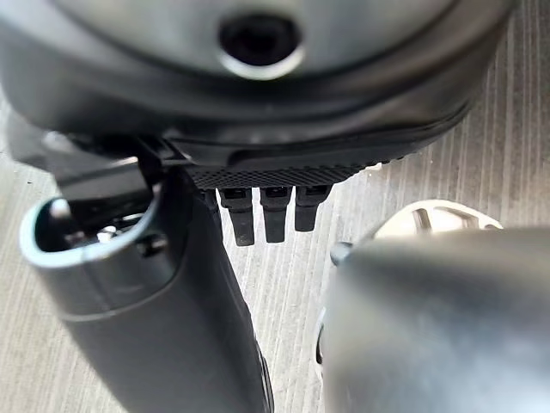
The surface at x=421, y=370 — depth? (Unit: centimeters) 7 cm.
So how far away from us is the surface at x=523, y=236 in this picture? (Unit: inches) 3 in.
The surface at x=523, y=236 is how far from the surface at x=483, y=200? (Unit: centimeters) 58 cm.
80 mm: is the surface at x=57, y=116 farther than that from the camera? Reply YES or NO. NO.
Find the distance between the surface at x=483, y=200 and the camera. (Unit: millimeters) 540 mm.
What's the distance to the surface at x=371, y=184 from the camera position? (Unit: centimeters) 61 cm.
